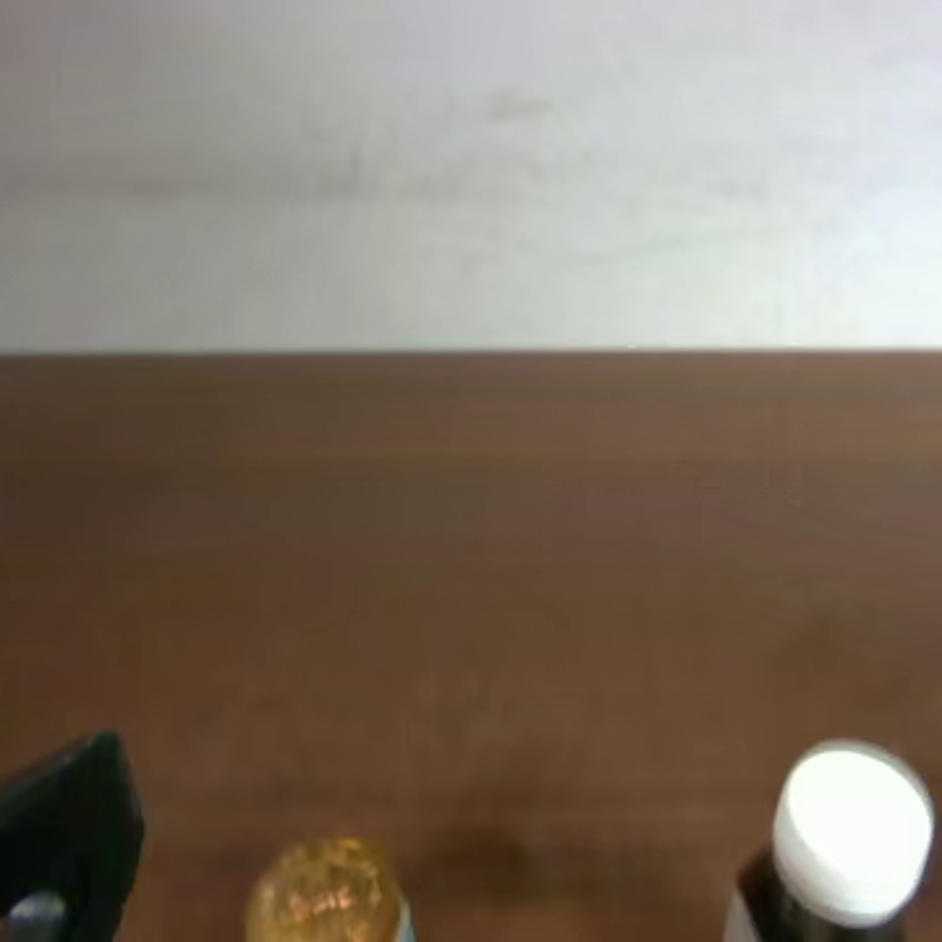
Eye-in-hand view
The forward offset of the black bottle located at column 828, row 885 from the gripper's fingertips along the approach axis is 1.8 in.
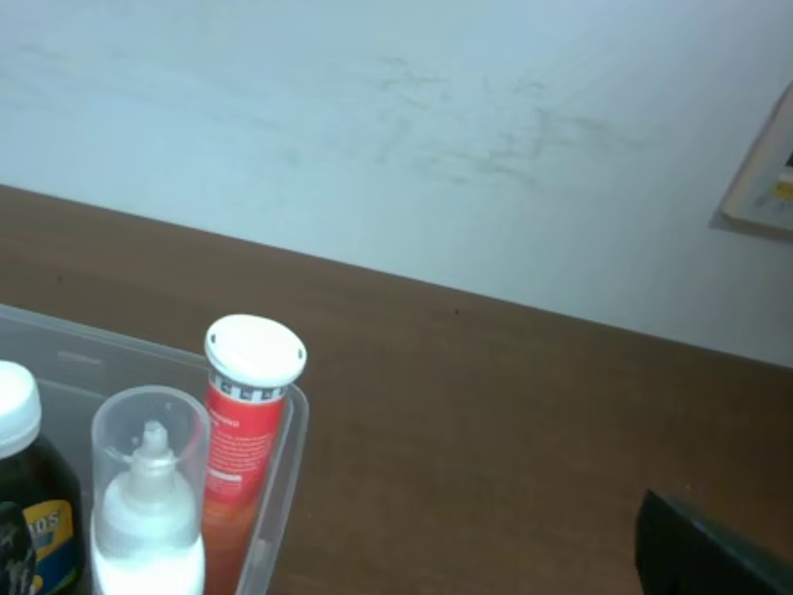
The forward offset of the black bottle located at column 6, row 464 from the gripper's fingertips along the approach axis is 3.4 in.
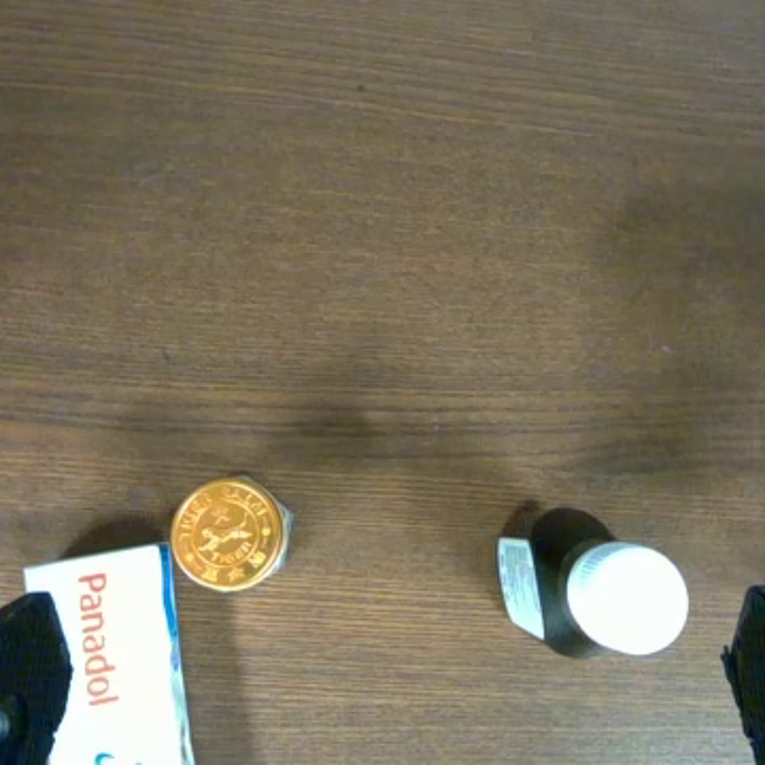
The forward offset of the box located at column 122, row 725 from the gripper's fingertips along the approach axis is 3.8 in.
